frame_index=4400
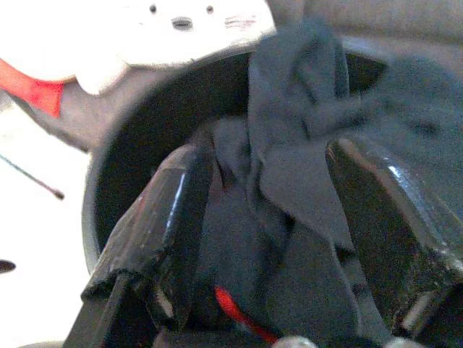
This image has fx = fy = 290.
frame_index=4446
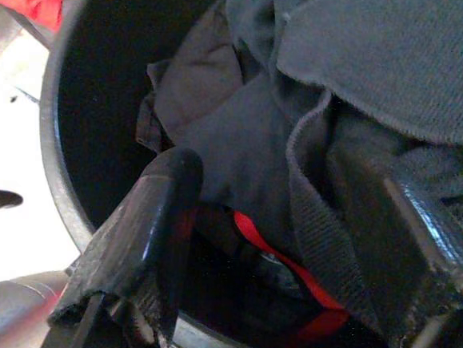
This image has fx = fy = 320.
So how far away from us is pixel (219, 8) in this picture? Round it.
25 cm.
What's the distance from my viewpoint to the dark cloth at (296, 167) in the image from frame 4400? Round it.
About 17 cm.
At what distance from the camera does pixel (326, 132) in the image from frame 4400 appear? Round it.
Estimated at 21 cm.
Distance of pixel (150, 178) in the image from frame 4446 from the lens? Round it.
7 cm from the camera.
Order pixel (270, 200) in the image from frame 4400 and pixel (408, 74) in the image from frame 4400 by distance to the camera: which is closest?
Looks like pixel (270, 200) in the image from frame 4400.
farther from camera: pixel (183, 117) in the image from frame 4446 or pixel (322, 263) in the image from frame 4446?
Pixel (183, 117) in the image from frame 4446.
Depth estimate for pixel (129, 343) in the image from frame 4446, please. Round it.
Looks like 6 cm.
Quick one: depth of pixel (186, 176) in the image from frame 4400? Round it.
It's about 7 cm away.
